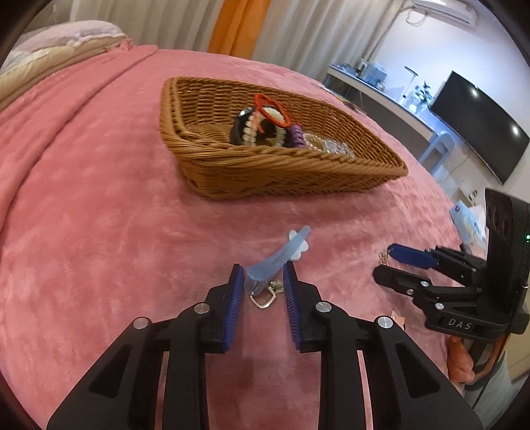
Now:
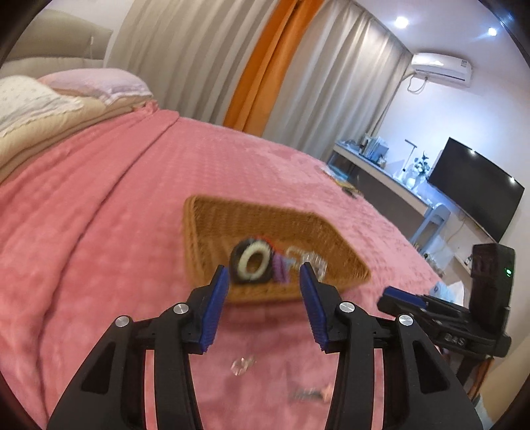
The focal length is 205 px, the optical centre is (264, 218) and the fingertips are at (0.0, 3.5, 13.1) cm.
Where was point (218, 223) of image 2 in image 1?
[210, 108]
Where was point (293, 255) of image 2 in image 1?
[310, 141]
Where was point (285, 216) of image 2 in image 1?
[294, 101]
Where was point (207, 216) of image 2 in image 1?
[196, 99]
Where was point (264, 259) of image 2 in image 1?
[278, 132]
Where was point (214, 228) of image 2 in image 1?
[206, 114]
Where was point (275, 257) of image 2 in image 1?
[293, 128]
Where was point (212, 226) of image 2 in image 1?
[203, 111]
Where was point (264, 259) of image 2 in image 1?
[279, 131]
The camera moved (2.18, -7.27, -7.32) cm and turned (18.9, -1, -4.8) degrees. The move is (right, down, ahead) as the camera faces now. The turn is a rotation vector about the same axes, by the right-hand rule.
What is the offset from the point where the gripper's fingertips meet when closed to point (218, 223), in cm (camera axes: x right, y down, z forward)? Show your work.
Same point in image 1: (210, 108)
Lens distortion: too large to triangulate
Estimated depth ≈ 33.4 cm
Right of the camera ≈ -7.8 cm
Down from the camera ≈ 0.7 cm
Offset = (right, down, depth) - fingertips = (-7.8, 0.7, 33.4) - (0.0, 3.5, 13.1) = (-7.8, -2.8, 20.3) cm
If I closed now, would that point be between the fingertips? no
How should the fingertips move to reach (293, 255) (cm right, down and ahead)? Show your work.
Same point in image 1: (310, 141)
Lens distortion: too large to triangulate
Estimated depth ≈ 33.8 cm
Right of the camera = (x - centre x) * depth / focal length = (293 - 264) * 33.8 / 205 = 4.8 cm
Down from the camera = (y - centre y) * depth / focal length = (255 - 218) * 33.8 / 205 = 6.1 cm
Offset = (right, down, depth) - fingertips = (4.8, 6.1, 33.8) - (0.0, 3.5, 13.1) = (4.8, 2.6, 20.7) cm
If I closed now, would that point be between the fingertips? no
